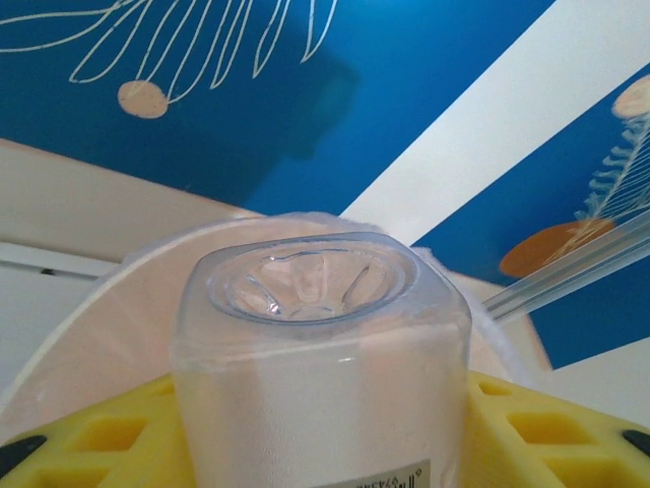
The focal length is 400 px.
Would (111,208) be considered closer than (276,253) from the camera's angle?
No

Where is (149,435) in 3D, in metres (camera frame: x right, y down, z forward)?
(-0.029, 0.031, 0.064)

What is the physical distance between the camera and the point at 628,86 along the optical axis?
0.36m

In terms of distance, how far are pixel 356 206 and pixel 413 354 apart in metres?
0.38

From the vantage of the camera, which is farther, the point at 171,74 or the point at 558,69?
the point at 558,69

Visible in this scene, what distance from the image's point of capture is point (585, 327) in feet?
1.95

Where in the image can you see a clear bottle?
(315,346)

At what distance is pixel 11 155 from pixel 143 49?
0.16 m

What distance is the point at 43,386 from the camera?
122mm

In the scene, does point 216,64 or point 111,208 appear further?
point 111,208

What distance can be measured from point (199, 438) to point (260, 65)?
0.936ft

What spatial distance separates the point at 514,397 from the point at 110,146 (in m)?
0.36

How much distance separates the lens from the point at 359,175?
41.1 centimetres

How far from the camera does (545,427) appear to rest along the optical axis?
0.07 m

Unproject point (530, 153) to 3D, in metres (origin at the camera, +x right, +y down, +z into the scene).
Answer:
(0.214, -0.094, 0.415)

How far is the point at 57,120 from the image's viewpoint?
12.35 inches

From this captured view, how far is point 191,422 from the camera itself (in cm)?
7.0

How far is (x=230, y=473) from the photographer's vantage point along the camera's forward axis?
0.242ft
